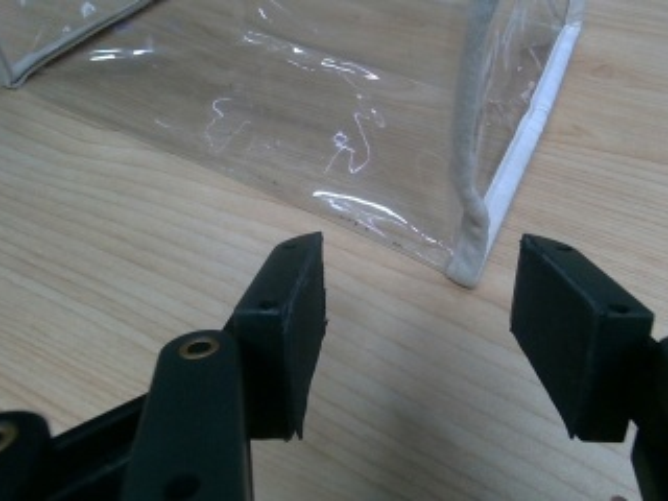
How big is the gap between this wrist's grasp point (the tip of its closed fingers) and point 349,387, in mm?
45

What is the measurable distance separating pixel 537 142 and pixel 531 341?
5.48 inches

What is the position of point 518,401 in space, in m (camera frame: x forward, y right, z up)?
(0.131, 0.055, -0.045)

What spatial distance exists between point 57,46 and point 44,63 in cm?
1.1

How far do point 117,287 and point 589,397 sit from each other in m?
0.148

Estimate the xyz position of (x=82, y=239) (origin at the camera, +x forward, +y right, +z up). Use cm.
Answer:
(17.7, -9.3, 0.4)

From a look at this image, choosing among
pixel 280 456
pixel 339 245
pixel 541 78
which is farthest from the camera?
pixel 541 78

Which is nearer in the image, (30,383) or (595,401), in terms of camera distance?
(595,401)

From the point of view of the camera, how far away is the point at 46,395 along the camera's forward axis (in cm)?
14.1

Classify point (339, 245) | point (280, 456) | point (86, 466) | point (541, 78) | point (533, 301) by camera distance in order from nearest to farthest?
point (86, 466)
point (533, 301)
point (280, 456)
point (339, 245)
point (541, 78)

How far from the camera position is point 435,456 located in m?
0.123

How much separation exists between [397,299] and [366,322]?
1.4 cm

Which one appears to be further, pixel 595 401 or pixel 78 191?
pixel 78 191

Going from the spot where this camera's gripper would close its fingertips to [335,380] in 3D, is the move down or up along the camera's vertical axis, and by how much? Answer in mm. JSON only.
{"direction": "down", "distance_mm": 33}

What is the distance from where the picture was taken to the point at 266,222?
0.584ft

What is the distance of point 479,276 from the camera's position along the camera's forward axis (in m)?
0.153

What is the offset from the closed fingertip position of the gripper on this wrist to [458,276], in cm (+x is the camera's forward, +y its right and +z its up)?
(4.3, 2.4, -0.3)

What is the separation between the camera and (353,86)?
0.230m

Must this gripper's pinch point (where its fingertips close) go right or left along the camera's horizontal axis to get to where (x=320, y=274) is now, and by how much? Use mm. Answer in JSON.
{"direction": "left", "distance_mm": 22}

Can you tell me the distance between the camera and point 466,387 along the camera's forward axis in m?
0.134

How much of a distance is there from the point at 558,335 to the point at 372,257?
0.299 feet

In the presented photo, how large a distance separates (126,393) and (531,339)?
116 mm

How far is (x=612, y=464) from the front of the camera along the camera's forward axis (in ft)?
0.388

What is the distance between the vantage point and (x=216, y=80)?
238 mm

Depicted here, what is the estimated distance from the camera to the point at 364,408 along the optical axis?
13.3 cm

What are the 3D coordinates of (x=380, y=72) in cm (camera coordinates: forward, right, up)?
(23.8, 2.5, 9.4)
